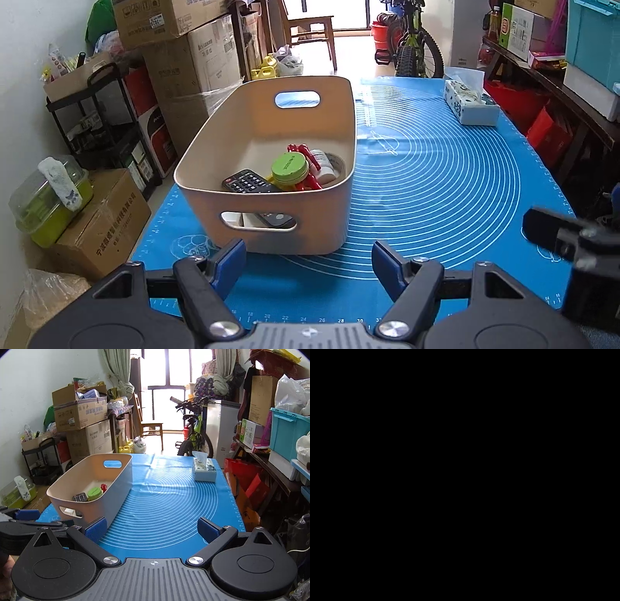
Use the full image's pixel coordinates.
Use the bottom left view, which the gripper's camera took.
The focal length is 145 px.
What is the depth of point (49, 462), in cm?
111.4
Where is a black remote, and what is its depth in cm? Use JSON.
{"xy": [80, 497], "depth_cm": 43.8}
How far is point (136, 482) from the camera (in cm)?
58.1
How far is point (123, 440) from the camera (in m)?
1.81
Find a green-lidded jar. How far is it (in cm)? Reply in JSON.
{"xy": [95, 493], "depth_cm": 41.3}
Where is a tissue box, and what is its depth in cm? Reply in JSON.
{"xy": [204, 470], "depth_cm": 54.8}
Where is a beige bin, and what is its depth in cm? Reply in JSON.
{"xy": [118, 484], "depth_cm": 39.4}
